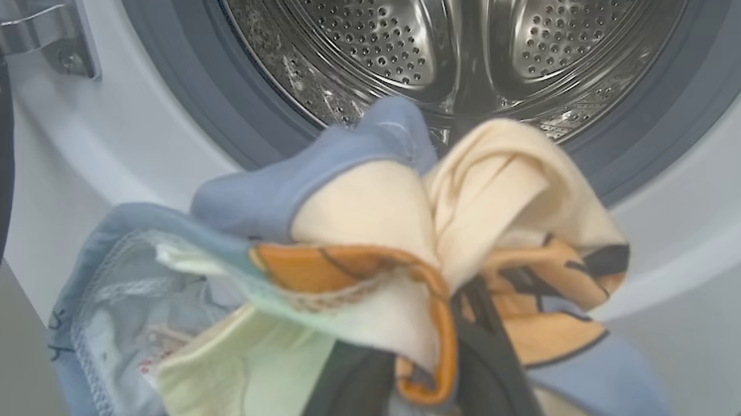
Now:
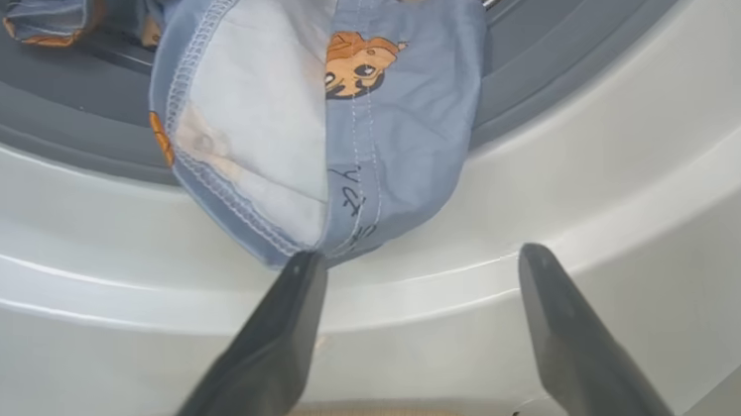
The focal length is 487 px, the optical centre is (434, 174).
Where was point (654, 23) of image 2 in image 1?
[652, 177]
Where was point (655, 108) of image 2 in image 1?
[652, 224]
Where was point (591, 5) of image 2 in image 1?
[617, 163]
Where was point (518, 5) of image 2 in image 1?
[576, 151]
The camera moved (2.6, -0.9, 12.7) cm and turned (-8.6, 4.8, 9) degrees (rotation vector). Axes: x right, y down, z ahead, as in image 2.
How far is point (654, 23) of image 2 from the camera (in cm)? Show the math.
Match in image 1: (652, 177)
Lens distortion: small
Without the rotation = (652, 177) rotated by (8.6, -4.8, -9) degrees = (600, 74)
Shift in x = 600 - 654 = -54 px
Pixels from centre = 600 - 434 = 166 px
Depth = (focal length * move right - pixels from centre * move ahead) / shift = (487 * 2.6 - 166 * 12.7) / (-54) = (1266.2 - 2108.2) / (-54) = -842 / (-54) = 15.6 cm
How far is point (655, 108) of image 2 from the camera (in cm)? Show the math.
Match in image 1: (652, 224)
Lens distortion: small
Without the rotation = (652, 224) rotated by (8.6, -4.8, -9) degrees = (604, 120)
Shift in x = 604 - 655 = -51 px
Pixels from centre = 604 - 434 = 170 px
Depth = (focal length * move right - pixels from centre * move ahead) / shift = (487 * 2.6 - 170 * 12.7) / (-51) = (1266.2 - 2159) / (-51) = -892.8 / (-51) = 17.5 cm
